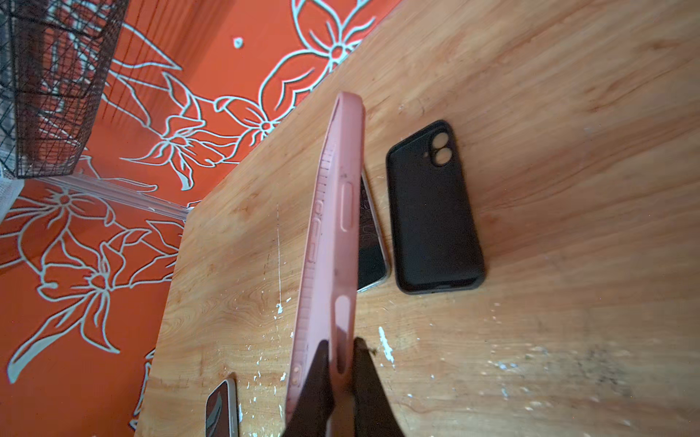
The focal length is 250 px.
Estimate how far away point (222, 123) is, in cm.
57.3
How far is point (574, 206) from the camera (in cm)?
16.0
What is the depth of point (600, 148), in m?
0.160
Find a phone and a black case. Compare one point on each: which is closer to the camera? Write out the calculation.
Phone: at (220, 414), depth: about 34.6 cm
Black case: at (438, 257), depth: about 20.6 cm
Depths: 20.6 < 34.6
Closer to the camera: black case
